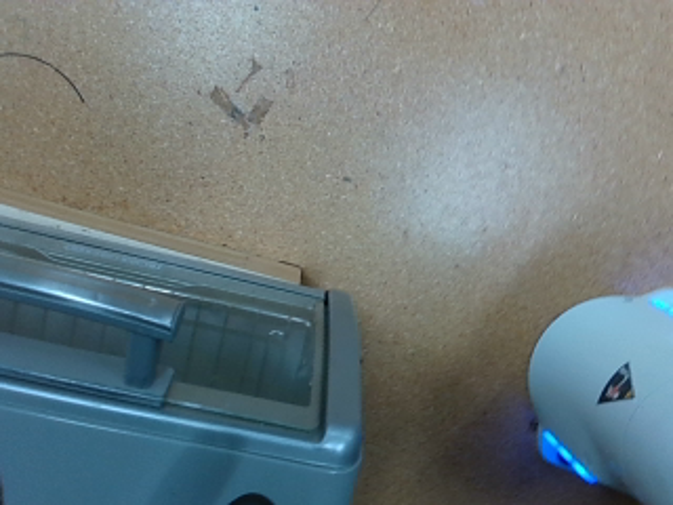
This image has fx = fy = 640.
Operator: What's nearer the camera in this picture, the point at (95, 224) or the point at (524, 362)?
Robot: point at (95, 224)
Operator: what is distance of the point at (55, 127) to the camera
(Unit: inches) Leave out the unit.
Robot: 20.1
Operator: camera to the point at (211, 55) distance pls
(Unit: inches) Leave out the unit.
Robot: 20.0
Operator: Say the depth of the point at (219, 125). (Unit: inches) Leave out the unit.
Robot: 20.3
